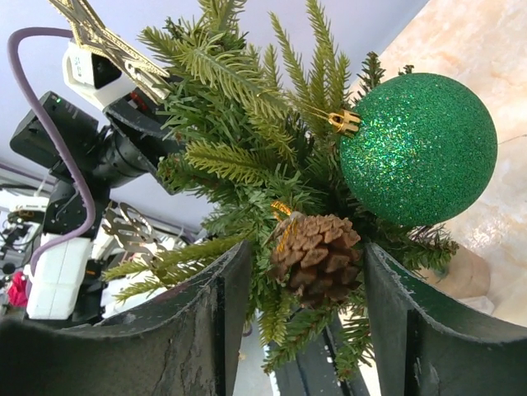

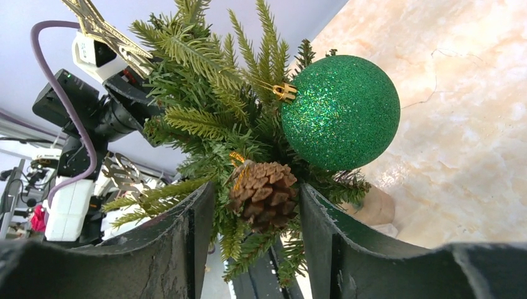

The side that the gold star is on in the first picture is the left.
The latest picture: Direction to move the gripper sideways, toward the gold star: left.
